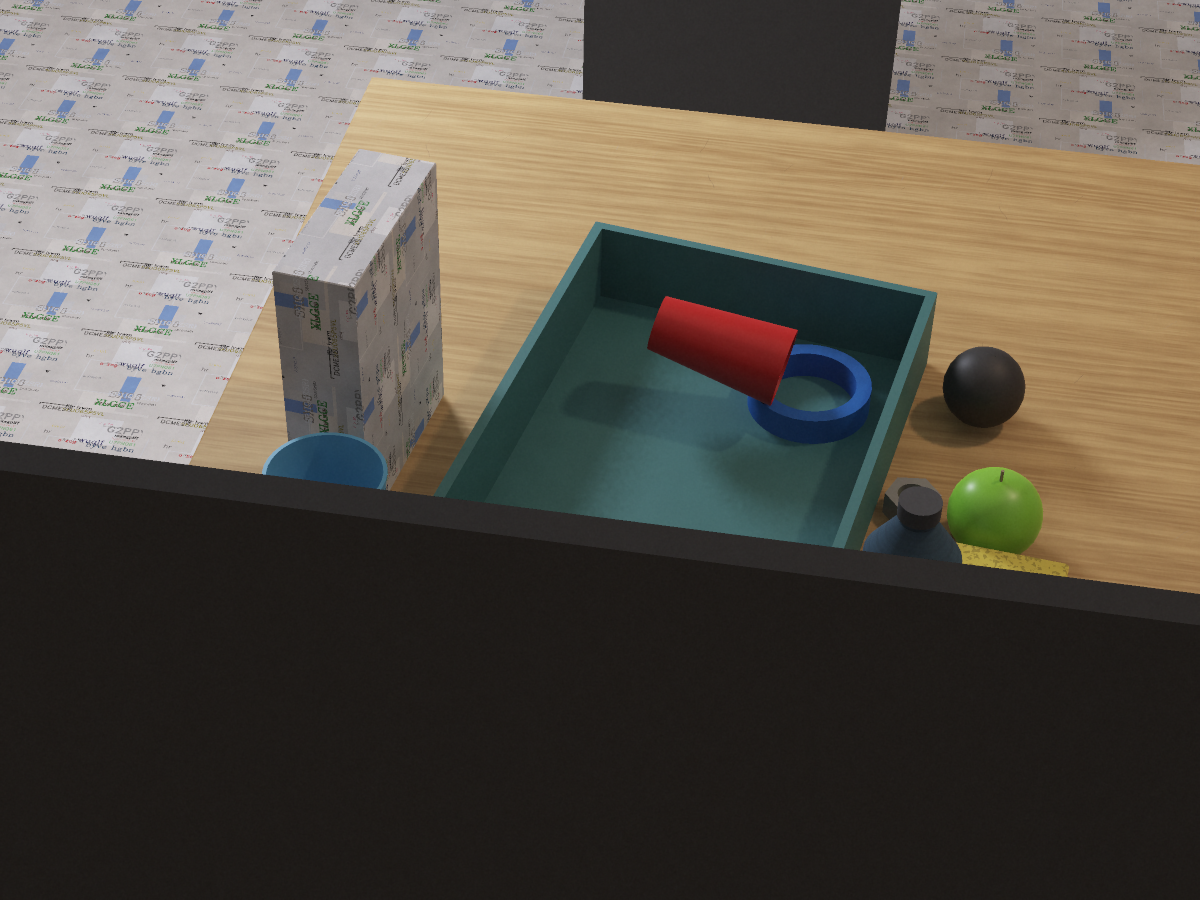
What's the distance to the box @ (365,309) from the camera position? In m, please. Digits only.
1.58

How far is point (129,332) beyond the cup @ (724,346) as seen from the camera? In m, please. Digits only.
1.50

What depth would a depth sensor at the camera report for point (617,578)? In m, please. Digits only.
0.99

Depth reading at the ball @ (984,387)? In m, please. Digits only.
1.76

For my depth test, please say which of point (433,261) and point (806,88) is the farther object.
point (806,88)

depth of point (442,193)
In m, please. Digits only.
2.05

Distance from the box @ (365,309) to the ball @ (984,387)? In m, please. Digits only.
0.51

